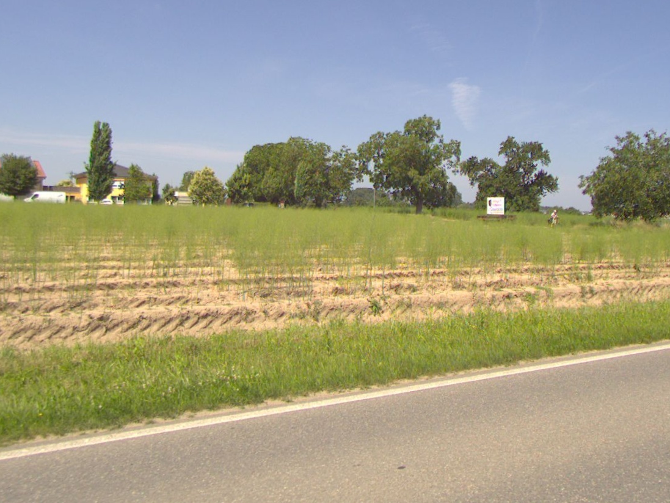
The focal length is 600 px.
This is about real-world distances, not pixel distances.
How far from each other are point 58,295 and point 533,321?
7.55 m

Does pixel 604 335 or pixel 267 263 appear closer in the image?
pixel 604 335

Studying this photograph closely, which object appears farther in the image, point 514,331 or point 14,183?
point 14,183

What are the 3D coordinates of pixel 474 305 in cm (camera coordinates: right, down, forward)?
(233, 86, 1029)

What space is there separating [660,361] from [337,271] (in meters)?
9.01

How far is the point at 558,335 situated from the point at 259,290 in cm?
598

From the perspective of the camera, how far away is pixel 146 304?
8831 millimetres

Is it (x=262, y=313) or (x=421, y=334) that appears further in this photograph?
(x=262, y=313)

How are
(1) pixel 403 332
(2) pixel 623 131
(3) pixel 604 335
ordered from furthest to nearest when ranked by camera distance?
(2) pixel 623 131
(3) pixel 604 335
(1) pixel 403 332

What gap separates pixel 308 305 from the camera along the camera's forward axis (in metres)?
10.1

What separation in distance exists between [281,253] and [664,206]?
1928 inches

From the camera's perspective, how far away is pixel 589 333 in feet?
26.0

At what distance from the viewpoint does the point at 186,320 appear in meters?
8.87

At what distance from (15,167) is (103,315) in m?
80.4

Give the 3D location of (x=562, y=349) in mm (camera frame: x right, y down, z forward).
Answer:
(2680, 1108, 7327)

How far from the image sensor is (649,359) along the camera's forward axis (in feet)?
22.6

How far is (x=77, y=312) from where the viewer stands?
26.9 ft

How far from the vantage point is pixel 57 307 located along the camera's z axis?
9.83 metres

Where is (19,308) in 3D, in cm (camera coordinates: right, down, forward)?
(-508, 87, 947)

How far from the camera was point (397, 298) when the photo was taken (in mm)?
11037

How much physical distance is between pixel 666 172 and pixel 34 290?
5198 centimetres

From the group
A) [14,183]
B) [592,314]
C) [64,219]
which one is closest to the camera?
[592,314]

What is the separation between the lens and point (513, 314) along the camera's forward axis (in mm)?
9675
